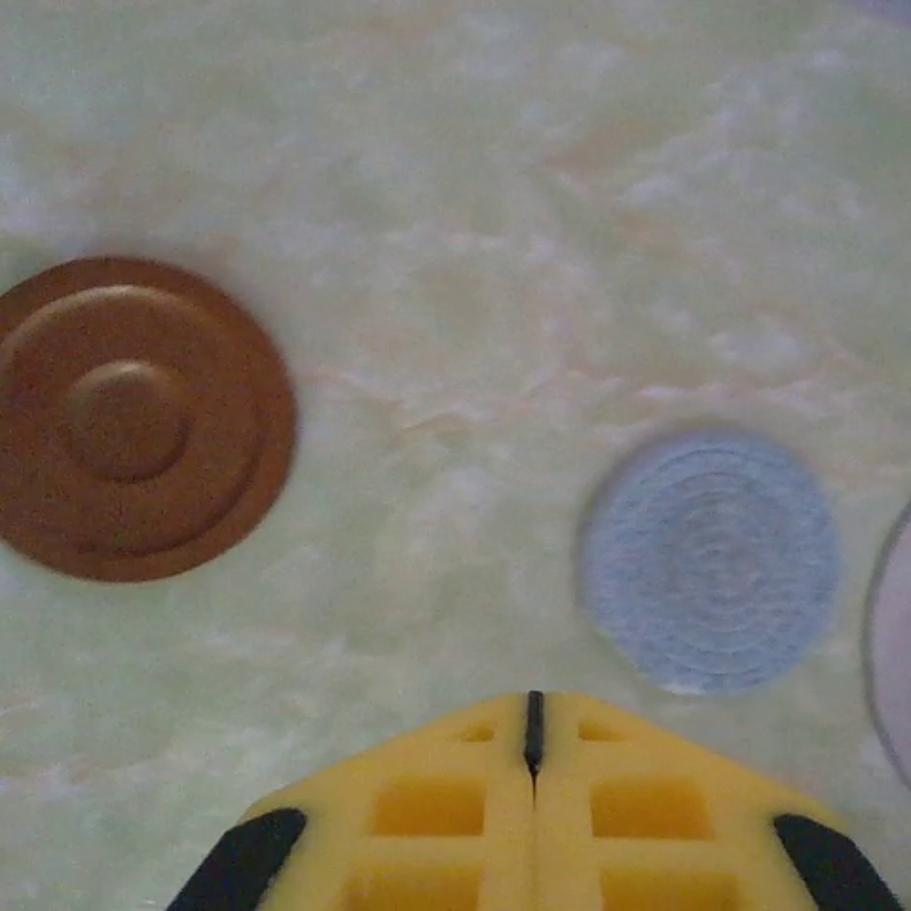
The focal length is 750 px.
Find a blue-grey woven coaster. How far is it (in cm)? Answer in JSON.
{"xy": [710, 555], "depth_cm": 29.3}
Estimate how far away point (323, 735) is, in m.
0.268
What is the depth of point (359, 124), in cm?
27.5
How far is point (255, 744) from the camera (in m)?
0.264
